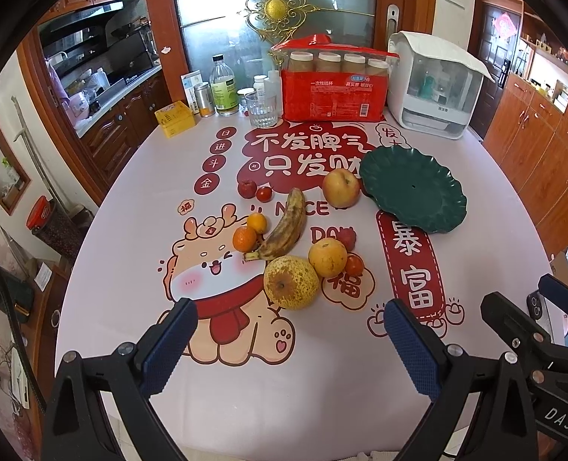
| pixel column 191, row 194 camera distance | 17 inches. |
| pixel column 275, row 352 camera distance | 11 inches. |
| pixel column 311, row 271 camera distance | 11 inches. |
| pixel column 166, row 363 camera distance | 3 inches. |
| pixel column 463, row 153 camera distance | 20 inches. |
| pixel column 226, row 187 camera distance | 17 inches. |
